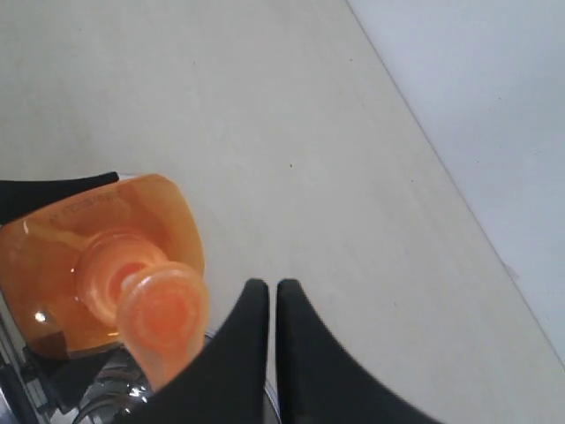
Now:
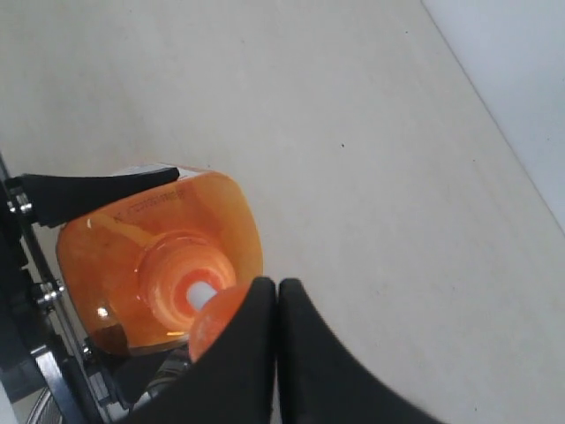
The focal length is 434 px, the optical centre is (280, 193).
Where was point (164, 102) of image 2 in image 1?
[114, 120]
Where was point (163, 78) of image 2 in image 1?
[114, 96]
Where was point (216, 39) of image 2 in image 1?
[168, 60]
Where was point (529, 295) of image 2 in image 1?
[463, 306]
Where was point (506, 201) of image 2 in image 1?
[441, 219]
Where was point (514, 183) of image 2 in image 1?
[448, 202]
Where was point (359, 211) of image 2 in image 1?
[307, 228]
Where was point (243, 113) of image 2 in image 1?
[194, 132]
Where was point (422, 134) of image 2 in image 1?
[365, 156]
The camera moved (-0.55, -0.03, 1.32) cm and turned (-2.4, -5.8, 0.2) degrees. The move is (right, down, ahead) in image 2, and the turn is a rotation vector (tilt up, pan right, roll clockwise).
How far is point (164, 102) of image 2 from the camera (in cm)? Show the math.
Match in image 1: (114, 120)
Lens distortion: small
Without the rotation = (114, 120) rotated by (2.4, 5.8, -0.2) degrees = (161, 104)
Parallax in x = 161 - 164 = -3 px, too small to triangulate
Depth by eye: about 40.1 cm
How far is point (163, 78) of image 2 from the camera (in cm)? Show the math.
Match in image 1: (114, 96)
Lens distortion: small
Without the rotation = (114, 96) rotated by (2.4, 5.8, -0.2) degrees = (161, 81)
Parallax in y = 81 - 78 = 3 px, too small to triangulate
Depth by eye: about 40.6 cm
